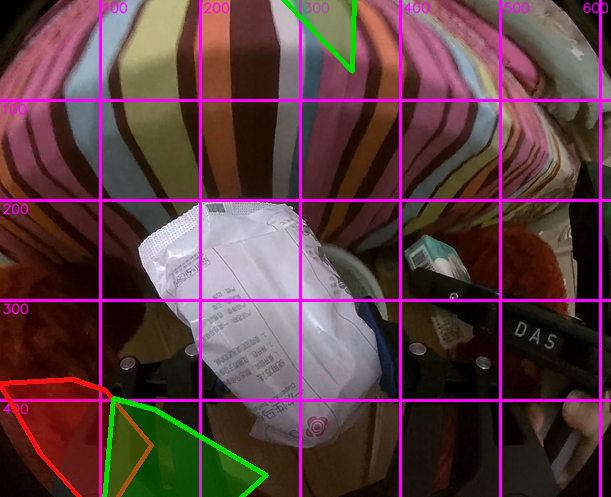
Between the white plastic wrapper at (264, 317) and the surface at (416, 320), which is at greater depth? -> The surface at (416, 320).
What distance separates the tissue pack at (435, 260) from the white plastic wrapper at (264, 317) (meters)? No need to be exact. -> Approx. 0.11 m.
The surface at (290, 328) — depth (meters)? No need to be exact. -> Approx. 0.08 m.
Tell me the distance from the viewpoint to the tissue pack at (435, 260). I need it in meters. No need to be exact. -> Approx. 0.13 m.
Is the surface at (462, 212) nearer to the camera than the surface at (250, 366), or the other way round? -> The surface at (250, 366).
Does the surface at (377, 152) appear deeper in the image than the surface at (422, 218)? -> No.
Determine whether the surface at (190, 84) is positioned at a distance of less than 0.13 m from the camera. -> Yes.
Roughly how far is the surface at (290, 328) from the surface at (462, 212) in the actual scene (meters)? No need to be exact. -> Approx. 0.36 m.
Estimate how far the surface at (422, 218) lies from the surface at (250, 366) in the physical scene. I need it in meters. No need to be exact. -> Approx. 0.31 m.
